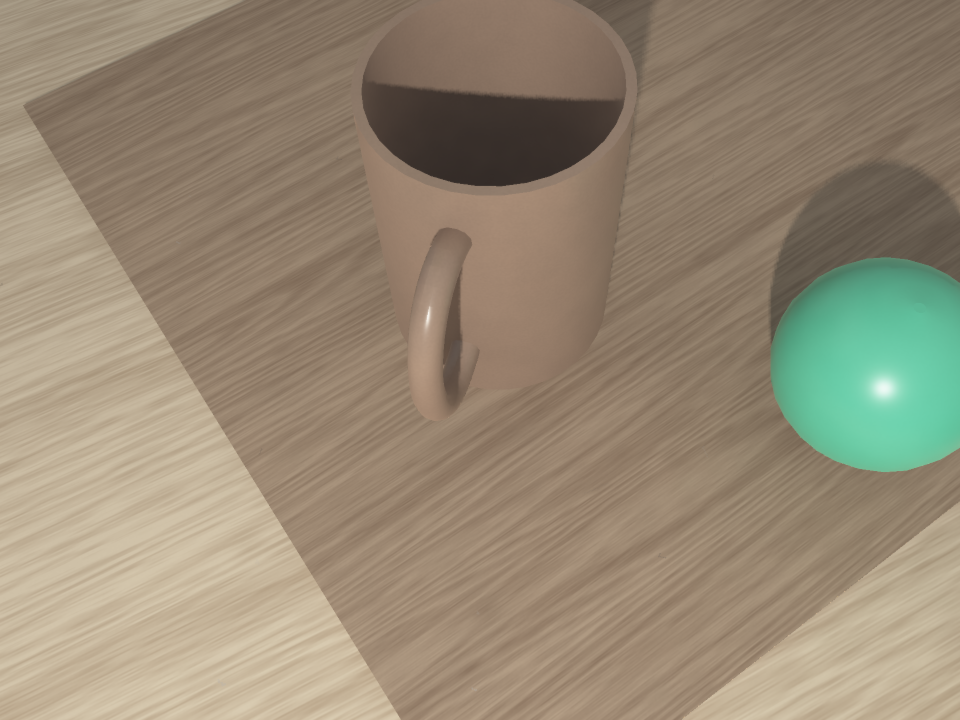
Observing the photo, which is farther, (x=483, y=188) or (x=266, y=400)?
(x=266, y=400)

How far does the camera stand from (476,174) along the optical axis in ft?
1.155

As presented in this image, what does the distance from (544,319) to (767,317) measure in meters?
0.097

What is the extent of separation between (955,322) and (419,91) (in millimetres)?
174

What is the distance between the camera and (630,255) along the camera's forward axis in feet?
1.198

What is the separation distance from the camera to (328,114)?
405mm

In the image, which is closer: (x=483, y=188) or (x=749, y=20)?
(x=483, y=188)

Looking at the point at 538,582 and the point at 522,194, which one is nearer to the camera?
the point at 522,194

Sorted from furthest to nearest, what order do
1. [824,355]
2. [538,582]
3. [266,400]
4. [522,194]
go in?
1. [266,400]
2. [538,582]
3. [824,355]
4. [522,194]

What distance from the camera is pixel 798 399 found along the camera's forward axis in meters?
0.290

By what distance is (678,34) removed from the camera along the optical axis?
42.1 cm

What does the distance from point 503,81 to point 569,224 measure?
0.074 metres

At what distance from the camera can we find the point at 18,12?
1.463 ft

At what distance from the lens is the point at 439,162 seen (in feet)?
1.109

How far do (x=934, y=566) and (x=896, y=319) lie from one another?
0.089m

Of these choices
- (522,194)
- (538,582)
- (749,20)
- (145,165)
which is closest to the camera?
(522,194)

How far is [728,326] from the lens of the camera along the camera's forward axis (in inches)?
13.72

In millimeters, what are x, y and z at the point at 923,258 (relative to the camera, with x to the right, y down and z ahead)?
(166, -38, 360)

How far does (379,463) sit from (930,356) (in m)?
0.174

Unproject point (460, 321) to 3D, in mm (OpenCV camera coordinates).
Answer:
(-6, -12, 302)

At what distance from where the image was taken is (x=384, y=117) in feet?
0.965

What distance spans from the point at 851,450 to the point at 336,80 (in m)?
0.261

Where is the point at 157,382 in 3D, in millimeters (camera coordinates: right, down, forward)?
(-117, 8, 348)
